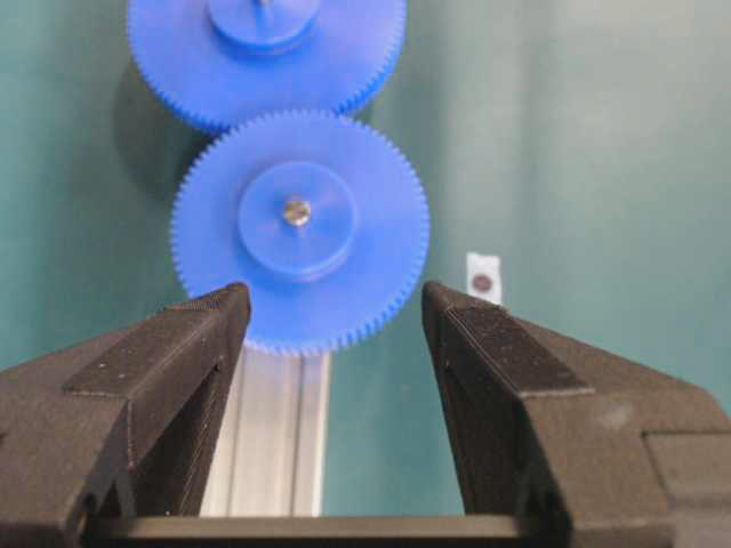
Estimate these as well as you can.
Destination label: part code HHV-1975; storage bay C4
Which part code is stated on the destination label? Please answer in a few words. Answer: Part code HHV-1975
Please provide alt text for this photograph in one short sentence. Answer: Two blue gears are mounted above a green surface, with dark gripper fingers in the foreground.
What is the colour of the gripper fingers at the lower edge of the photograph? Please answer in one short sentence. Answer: The gripper fingers are dark greyish-brown.
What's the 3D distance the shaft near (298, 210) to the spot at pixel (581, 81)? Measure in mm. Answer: 216 millimetres.
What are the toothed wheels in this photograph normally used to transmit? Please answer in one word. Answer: Motion
